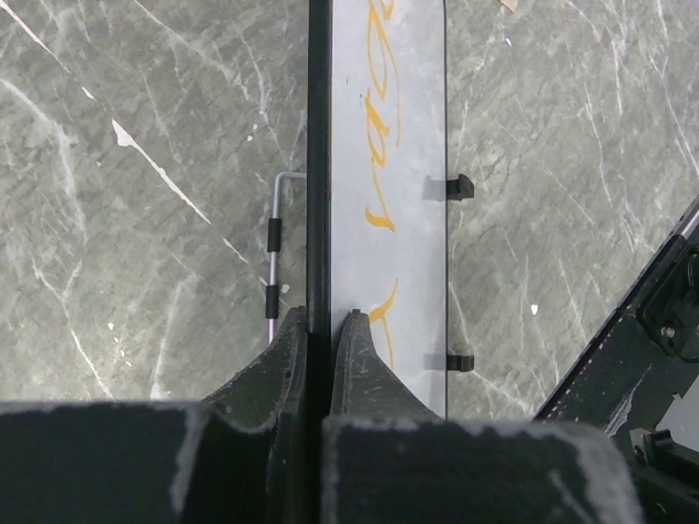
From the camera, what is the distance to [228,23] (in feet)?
1.240

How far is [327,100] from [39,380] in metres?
0.305

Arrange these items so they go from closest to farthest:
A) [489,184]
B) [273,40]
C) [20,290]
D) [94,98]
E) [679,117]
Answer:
1. [20,290]
2. [94,98]
3. [273,40]
4. [489,184]
5. [679,117]

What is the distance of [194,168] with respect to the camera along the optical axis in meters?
0.362

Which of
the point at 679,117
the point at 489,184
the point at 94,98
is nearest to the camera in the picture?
the point at 94,98

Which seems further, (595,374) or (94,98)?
(595,374)

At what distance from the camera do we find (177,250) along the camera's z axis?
35.4 cm

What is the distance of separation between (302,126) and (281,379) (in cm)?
33.1

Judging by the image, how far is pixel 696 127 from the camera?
556 mm

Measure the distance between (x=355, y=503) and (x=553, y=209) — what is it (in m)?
0.493

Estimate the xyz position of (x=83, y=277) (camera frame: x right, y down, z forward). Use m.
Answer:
(-0.186, 0.011, 0.332)

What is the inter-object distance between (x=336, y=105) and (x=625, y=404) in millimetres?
494

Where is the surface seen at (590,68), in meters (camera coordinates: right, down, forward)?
(0.258, -0.207, 0.506)

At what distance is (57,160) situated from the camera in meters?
0.331

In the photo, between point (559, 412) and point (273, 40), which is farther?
point (559, 412)

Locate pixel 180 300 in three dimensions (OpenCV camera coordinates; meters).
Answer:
(-0.125, 0.029, 0.353)

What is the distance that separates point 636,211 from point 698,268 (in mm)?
90

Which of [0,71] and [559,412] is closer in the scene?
[0,71]

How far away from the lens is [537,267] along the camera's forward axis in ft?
1.526

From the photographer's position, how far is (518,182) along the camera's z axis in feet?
1.523

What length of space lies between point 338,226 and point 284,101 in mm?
289

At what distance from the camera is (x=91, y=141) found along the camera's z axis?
1.114 feet

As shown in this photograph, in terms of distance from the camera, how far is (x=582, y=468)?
0.034m
